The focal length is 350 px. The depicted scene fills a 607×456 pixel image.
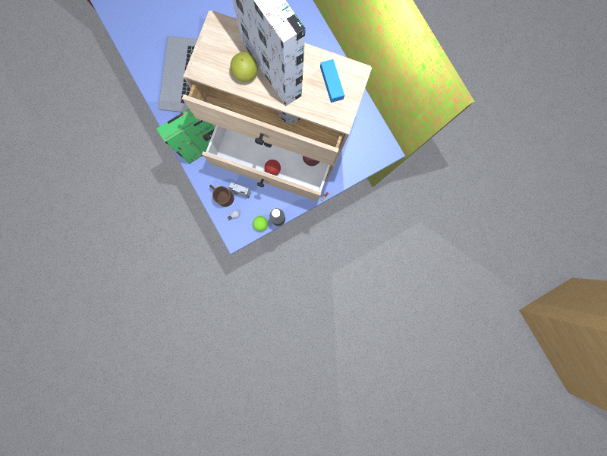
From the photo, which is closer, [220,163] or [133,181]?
[220,163]

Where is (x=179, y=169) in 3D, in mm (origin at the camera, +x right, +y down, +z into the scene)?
(-779, -364, 2186)

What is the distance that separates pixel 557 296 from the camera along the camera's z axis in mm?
2093

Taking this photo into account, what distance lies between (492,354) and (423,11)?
226.2cm

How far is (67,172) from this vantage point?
7.095ft

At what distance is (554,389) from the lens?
2.154 meters

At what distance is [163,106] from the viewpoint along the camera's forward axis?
1.524 meters

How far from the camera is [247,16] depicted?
0.751 metres

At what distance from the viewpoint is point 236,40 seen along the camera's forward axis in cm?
94.0

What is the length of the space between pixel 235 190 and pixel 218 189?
83mm

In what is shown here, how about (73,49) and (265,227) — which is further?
(73,49)

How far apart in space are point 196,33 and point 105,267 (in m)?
1.446

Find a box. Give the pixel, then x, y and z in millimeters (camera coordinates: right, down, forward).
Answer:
(240,190), at (-260, -154, 1428)

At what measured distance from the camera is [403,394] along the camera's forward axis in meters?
2.123

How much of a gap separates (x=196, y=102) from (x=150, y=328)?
1634mm

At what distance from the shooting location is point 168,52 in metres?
1.544

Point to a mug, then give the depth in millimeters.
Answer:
(222,196), 1510 millimeters

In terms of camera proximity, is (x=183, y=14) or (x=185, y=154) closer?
(x=185, y=154)

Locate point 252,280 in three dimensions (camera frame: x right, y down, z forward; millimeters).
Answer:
(-316, 325, 2147)

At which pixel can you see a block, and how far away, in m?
(331, 80), 0.914 m
